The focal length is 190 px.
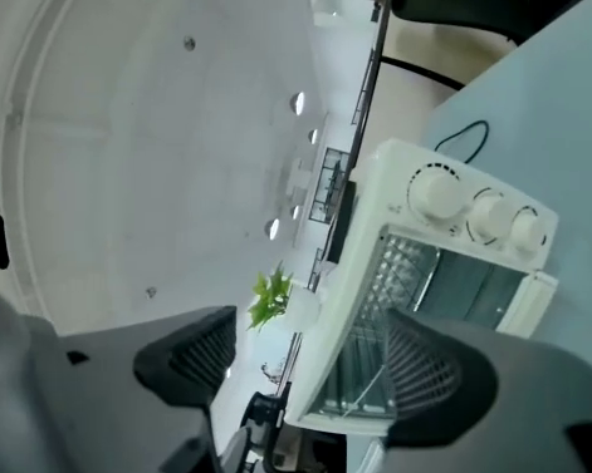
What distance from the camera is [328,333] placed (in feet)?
0.56

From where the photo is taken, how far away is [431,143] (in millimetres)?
521

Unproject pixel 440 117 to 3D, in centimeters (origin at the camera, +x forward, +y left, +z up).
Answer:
(47.2, -50.1, 40.5)

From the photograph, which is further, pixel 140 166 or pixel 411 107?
pixel 140 166

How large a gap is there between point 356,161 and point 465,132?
0.43 metres

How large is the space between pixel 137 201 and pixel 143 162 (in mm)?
565

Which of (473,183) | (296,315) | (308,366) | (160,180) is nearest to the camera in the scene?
(473,183)

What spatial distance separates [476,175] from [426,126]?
2.274 ft

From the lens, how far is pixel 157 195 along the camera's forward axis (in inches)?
102.43

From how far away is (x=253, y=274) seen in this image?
5463mm

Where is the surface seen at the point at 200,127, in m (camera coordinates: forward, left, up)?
(2.806, 1.702, 1.857)

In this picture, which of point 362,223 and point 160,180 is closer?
point 362,223

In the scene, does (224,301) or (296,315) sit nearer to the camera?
(296,315)

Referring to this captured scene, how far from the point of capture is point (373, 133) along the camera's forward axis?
668 millimetres

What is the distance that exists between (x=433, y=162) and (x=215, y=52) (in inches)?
155.69

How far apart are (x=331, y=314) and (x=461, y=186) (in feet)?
0.54

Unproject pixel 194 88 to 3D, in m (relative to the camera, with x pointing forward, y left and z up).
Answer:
(2.296, 1.675, 2.295)

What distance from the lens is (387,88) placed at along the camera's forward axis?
60.3 cm

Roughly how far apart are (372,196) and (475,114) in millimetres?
494

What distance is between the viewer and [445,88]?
0.54m

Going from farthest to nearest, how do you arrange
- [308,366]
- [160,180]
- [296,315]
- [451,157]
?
[160,180]
[451,157]
[296,315]
[308,366]

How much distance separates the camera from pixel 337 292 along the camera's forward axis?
0.557 ft

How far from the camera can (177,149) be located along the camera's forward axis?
2.60 meters
